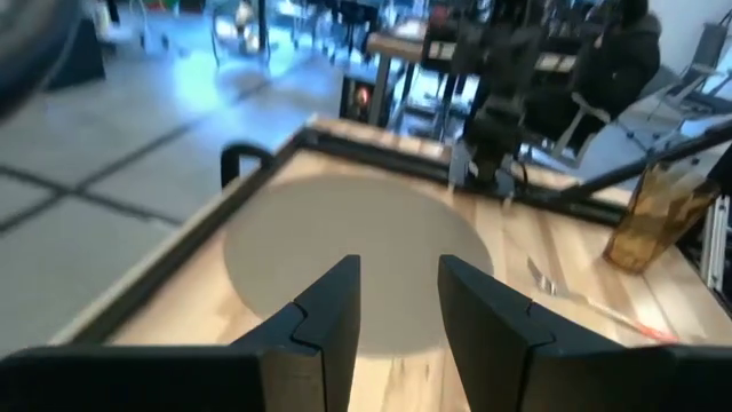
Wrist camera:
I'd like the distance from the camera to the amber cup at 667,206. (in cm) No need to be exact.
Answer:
51
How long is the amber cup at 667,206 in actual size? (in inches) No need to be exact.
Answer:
6
